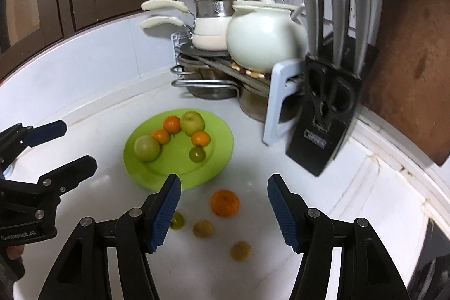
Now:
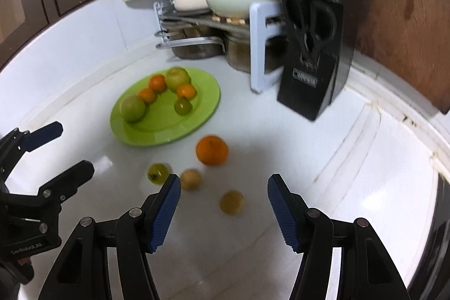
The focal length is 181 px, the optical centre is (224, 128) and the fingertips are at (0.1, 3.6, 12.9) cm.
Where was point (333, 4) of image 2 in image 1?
[354, 80]
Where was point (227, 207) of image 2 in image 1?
[236, 255]
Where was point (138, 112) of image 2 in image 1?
[153, 154]
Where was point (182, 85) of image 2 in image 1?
[197, 132]
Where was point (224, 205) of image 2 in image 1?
[234, 253]
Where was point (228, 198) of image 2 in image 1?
[237, 248]
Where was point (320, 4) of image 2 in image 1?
[343, 84]
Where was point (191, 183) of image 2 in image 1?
[204, 231]
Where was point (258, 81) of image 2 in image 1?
[271, 136]
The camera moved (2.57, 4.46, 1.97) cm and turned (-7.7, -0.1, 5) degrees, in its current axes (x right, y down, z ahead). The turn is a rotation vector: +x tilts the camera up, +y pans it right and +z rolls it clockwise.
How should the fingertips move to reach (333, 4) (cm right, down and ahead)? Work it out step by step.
In image 1: (354, 80)
Lens distortion: too large to triangulate
Depth ≈ 13.1 cm
Right of the camera ≈ 11.6 cm
Down from the camera ≈ -13.1 cm
From the fingertips = (right, down, depth) - fingertips = (11.6, -13.1, 13.1) - (0.1, 3.6, 12.9) = (11.5, -16.7, 0.2) cm
Would closing now pinch that exact spot? no
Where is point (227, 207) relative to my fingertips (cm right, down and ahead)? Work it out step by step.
In image 1: (236, 255)
Lens distortion: too large to triangulate
Depth ≈ 18.2 cm
Right of the camera ≈ 0.3 cm
Down from the camera ≈ 8.6 cm
From the fingertips = (right, down, depth) - fingertips = (0.3, 8.6, 18.2) - (0.1, 3.6, 12.9) = (0.2, 5.0, 5.3) cm
Would closing now pinch that exact spot? no
